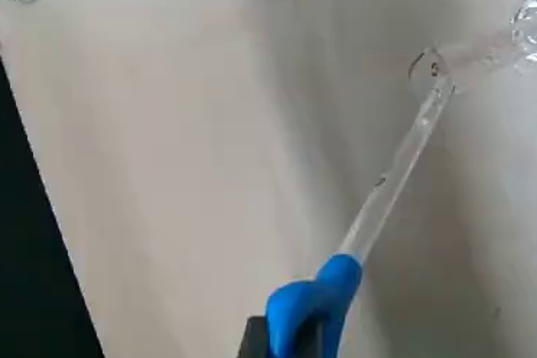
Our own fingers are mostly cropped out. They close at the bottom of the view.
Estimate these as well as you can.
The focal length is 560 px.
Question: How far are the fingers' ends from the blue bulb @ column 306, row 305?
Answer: 0.015 m

